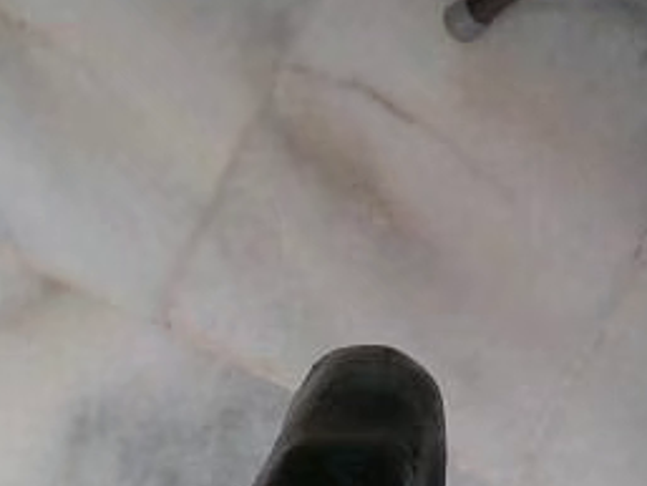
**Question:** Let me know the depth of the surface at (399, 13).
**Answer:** From the lens, the surface at (399, 13) is about 27.9 in away.

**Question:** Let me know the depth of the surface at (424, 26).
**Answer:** From the lens, the surface at (424, 26) is about 27.6 in away.

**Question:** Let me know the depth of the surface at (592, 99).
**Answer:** From the lens, the surface at (592, 99) is about 25.9 in away.

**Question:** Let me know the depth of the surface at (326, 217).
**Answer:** From the lens, the surface at (326, 217) is about 27.8 in away.

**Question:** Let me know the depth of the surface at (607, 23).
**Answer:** From the lens, the surface at (607, 23) is about 26.0 in away.

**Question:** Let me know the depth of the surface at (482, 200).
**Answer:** From the lens, the surface at (482, 200) is about 26.4 in away.

